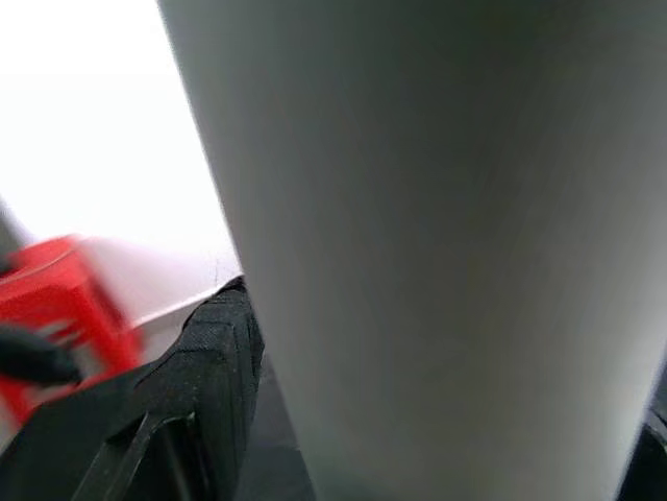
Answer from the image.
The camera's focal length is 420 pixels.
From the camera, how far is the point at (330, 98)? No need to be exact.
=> 4 centimeters.
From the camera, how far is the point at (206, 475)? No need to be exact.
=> 6 centimeters.
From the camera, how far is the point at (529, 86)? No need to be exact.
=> 4 centimeters.
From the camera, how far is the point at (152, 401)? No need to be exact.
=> 6 centimeters.
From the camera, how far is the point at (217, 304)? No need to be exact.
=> 8 centimeters.
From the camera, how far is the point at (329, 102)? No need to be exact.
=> 4 centimeters.
